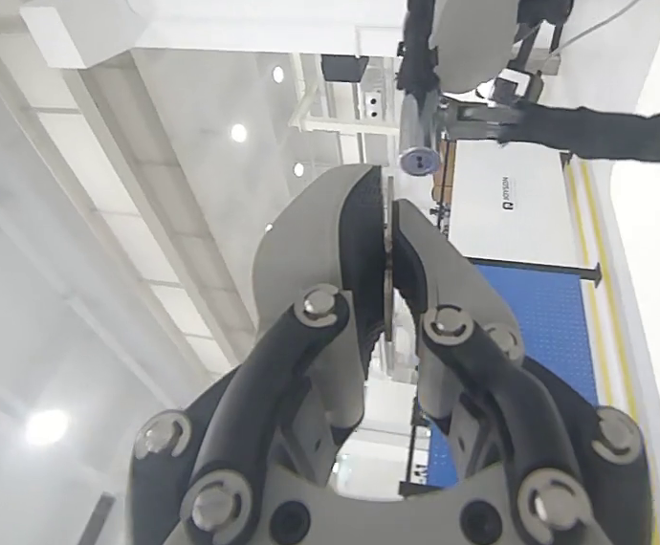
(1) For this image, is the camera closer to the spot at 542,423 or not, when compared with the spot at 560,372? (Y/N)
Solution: Y
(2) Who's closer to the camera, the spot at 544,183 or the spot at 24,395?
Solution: The spot at 544,183
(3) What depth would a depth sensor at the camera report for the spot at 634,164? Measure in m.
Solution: 0.64 metres
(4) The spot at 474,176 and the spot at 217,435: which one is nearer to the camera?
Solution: The spot at 217,435
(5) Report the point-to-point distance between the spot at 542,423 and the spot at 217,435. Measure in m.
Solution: 0.05 metres
